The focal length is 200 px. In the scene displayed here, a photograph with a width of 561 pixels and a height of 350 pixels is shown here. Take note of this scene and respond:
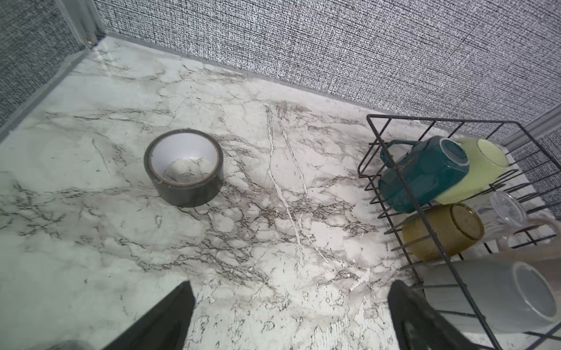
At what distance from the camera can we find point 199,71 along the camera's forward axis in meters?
0.437

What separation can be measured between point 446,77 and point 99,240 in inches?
30.01

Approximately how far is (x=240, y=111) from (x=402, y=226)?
1.197ft

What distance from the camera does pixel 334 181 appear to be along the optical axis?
0.370m

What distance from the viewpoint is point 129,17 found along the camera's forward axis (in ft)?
1.448

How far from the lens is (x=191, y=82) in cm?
41.3

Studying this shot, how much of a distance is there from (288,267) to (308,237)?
0.175ft

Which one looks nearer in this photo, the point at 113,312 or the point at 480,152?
the point at 113,312

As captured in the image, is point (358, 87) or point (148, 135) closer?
point (148, 135)

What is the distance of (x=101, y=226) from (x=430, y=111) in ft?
2.554

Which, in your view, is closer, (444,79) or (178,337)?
(178,337)

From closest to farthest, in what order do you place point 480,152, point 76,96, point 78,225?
point 78,225, point 480,152, point 76,96

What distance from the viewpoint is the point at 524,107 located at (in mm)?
548

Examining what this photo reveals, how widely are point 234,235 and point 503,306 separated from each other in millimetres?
312

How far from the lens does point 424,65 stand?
48.2cm

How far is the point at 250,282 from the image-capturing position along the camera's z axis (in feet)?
0.830

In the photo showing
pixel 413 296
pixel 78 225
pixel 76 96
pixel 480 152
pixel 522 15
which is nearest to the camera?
pixel 413 296

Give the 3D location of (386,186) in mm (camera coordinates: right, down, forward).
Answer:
(185, 19, 336)

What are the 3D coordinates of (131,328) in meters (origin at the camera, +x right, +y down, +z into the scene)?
(-0.048, 0.047, 0.065)

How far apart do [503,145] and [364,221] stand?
71.3 cm

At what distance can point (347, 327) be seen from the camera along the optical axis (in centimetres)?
25.0

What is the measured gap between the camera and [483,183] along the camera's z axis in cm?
31.1

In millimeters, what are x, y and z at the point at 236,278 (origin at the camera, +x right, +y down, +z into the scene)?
(-55, 124, 252)
